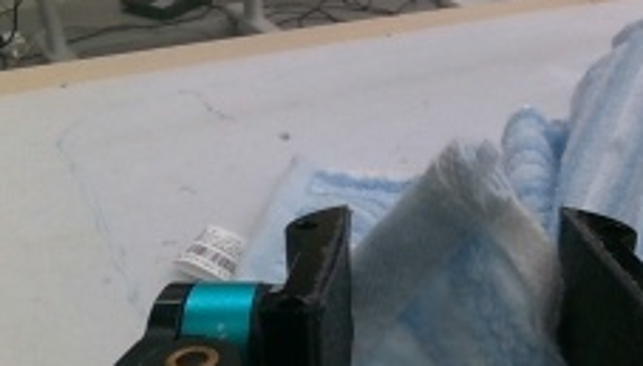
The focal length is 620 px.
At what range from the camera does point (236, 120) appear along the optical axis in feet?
1.029

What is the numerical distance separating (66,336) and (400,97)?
211 millimetres

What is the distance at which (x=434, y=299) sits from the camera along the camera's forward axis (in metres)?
0.108

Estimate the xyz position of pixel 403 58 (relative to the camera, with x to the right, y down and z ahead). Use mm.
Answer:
(52, -77, 385)

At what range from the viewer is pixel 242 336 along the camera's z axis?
0.079m

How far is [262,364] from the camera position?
0.078 metres

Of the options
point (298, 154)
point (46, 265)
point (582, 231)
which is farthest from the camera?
point (298, 154)

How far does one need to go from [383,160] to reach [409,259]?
180mm

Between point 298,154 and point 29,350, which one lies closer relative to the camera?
point 29,350

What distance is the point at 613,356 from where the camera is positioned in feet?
0.259

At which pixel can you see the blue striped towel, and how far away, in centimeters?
[502, 358], 9.8 centimeters

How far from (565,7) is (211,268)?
392mm

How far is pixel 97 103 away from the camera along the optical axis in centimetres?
32.4

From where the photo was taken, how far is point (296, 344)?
76 millimetres

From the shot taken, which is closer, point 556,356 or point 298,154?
point 556,356

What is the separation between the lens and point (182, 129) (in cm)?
30.5

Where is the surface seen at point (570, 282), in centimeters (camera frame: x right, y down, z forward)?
(4.2, 1.7, 9.9)
